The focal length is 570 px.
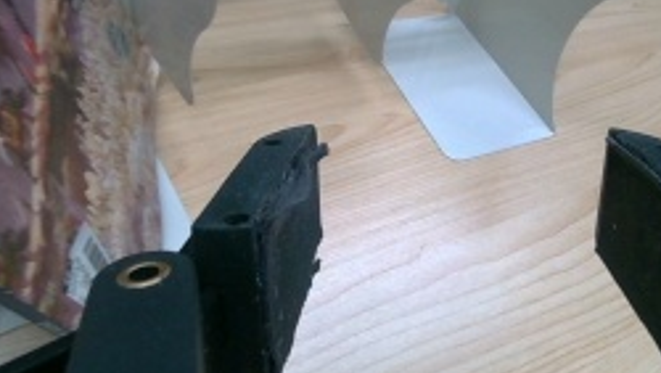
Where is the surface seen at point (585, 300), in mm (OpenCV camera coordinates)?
(132, 59, 288)

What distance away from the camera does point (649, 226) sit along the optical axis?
0.264 feet

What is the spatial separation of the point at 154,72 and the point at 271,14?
0.101m

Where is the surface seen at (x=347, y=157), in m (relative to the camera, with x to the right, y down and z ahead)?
(0.011, -0.017, 0.327)

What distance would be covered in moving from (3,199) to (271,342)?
12.7 centimetres

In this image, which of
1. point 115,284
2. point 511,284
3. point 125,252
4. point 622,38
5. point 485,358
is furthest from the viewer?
point 622,38

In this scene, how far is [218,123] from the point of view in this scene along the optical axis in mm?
328

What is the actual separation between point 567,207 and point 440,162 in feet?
0.261

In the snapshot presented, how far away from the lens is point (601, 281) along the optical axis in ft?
0.971

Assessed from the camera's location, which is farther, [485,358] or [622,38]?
[622,38]

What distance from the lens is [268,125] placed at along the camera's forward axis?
332mm

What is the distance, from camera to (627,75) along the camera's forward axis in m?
0.420

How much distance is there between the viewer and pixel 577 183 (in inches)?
13.31

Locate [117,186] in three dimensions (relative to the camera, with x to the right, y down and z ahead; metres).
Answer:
(-0.087, -0.001, 0.250)

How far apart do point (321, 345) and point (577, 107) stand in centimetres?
25.2

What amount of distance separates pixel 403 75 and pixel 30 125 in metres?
0.238

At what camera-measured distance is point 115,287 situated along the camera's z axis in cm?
6.9

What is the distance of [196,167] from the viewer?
30.7cm

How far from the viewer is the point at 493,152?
0.345 metres

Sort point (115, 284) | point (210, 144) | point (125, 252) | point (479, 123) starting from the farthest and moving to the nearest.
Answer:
point (479, 123) → point (210, 144) → point (125, 252) → point (115, 284)

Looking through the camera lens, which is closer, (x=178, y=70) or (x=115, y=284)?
(x=115, y=284)

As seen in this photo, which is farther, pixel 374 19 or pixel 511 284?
pixel 374 19

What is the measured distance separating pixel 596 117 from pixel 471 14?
0.118m
